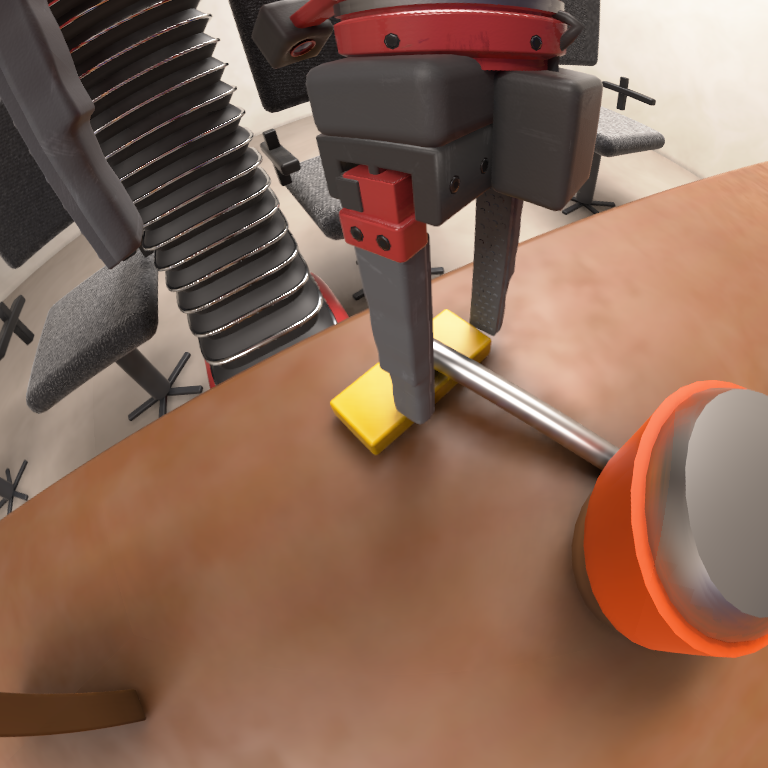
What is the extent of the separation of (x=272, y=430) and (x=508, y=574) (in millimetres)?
146

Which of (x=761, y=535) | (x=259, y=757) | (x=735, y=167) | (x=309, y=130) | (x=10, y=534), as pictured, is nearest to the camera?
(x=761, y=535)

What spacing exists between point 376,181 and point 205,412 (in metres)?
0.191

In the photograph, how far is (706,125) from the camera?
4.525 ft

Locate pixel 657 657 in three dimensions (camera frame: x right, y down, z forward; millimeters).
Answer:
(127, 127, 105)

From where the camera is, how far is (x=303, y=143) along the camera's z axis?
8.145 ft

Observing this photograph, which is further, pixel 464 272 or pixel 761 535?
pixel 464 272

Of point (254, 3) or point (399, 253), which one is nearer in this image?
point (399, 253)

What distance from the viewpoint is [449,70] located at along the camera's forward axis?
0.053 metres

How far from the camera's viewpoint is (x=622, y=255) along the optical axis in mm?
243

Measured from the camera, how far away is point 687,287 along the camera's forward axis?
0.217 m

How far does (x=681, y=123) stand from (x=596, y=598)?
315.9cm

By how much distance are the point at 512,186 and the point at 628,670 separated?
0.199m

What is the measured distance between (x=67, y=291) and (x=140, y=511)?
9.648 feet

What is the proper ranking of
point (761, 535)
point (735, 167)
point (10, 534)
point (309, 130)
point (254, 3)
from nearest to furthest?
point (761, 535) < point (10, 534) < point (254, 3) < point (735, 167) < point (309, 130)

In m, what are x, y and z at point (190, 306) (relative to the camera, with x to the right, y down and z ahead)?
(-0.460, -0.184, 0.786)

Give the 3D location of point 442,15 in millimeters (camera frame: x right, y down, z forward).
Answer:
(12, -75, 48)

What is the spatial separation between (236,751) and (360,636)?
9.6cm

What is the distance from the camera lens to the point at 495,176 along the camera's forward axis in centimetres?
8.5

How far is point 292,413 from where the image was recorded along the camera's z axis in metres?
0.208

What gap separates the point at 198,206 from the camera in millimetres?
660

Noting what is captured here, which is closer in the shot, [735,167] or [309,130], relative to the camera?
[735,167]

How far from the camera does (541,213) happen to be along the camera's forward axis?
151.6 centimetres
